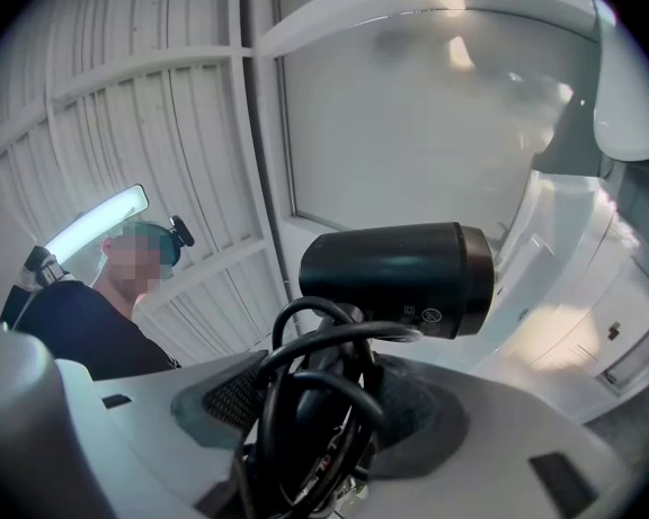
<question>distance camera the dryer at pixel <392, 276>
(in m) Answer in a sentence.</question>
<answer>The dryer at pixel <392, 276> sits about 0.10 m away.</answer>
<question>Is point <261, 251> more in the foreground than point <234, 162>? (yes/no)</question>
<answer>No</answer>
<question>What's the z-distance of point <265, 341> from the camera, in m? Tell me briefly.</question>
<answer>Approximately 2.41 m.</answer>
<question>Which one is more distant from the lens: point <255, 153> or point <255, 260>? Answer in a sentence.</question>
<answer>It would be point <255, 260>.</answer>
